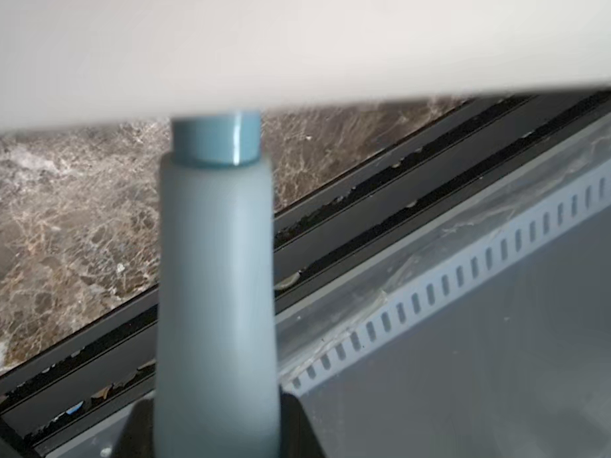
**What distance is the surface at [572, 326] from the camera at in centimeters? Use a full sentence.**
The surface at [572, 326] sits 42 centimetres from the camera.

**What is the Euclidean distance between the surface at [349, 247] and the surface at [441, 452] in centimeters? Use a full sentence.**
As the crow flies, the surface at [349, 247] to the surface at [441, 452] is 24 centimetres.

**Which of the surface at [441, 452] and the surface at [405, 151] is the camera farther from? Use a full sentence.**
Of the surface at [441, 452] and the surface at [405, 151], the one with the larger depth is the surface at [441, 452].

**Please compare the surface at [342, 245] and the surface at [557, 283] and say which is nearer to the camera. Use a full sentence.**
Weighing the surface at [342, 245] against the surface at [557, 283] for camera distance, the nearer is the surface at [342, 245].

**Quick sanity check: the surface at [493, 132] more than 13 centimetres out from the camera?**
Yep.

**The surface at [349, 247] is how far from the camera in centimeters? Use a full sentence.**
Along the camera's viewing axis, the surface at [349, 247] is 27 centimetres out.

